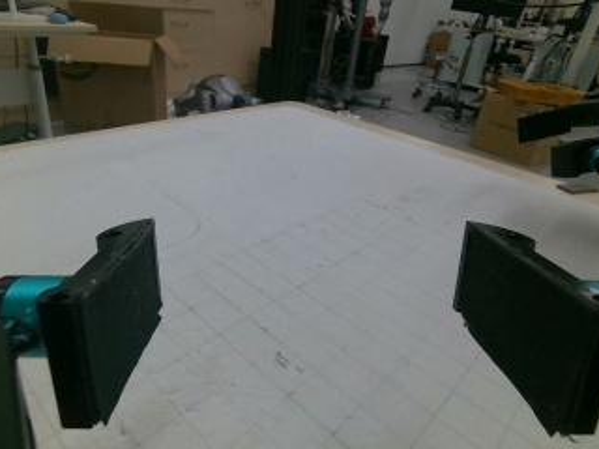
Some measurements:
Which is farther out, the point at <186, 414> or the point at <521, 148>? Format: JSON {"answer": "point at <521, 148>"}
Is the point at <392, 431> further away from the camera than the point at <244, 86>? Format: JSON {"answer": false}
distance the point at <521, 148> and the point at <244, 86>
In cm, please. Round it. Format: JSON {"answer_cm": 202}
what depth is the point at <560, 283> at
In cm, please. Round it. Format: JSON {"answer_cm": 7}
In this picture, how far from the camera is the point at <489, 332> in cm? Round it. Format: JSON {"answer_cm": 9}
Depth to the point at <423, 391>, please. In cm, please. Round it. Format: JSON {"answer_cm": 19}
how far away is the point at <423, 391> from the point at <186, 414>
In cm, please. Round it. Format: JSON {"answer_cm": 11}
